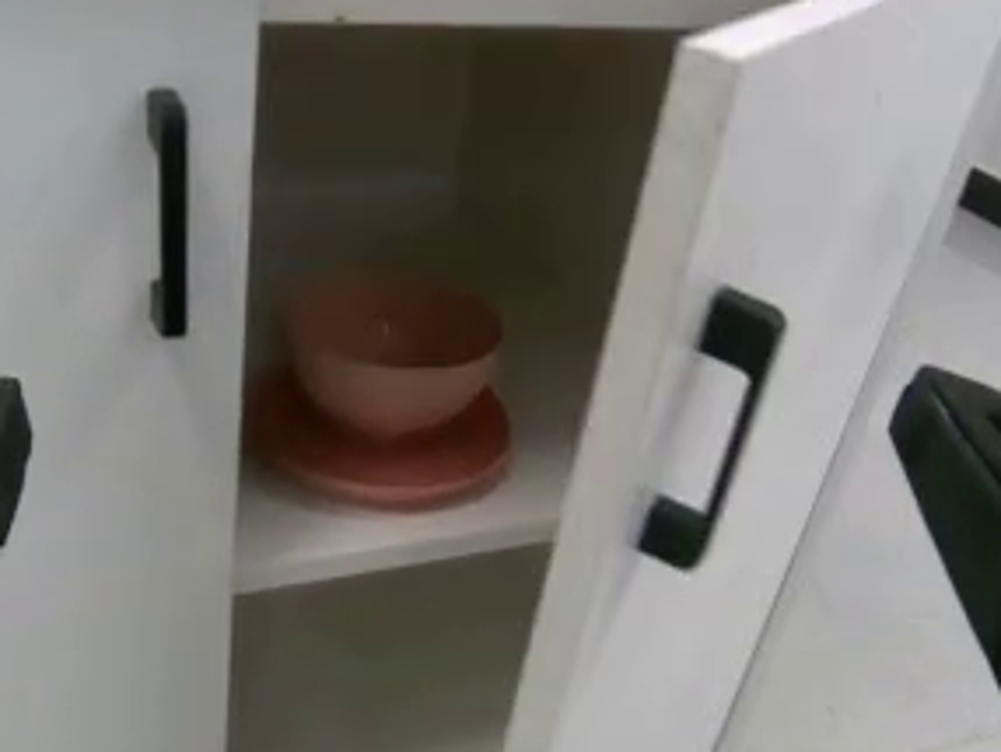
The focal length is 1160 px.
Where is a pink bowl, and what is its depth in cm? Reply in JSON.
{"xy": [397, 341], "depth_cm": 79.9}
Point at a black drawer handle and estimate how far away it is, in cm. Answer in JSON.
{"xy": [747, 327], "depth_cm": 34.6}
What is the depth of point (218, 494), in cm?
56.9
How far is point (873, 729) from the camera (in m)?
1.157
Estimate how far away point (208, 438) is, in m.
0.547
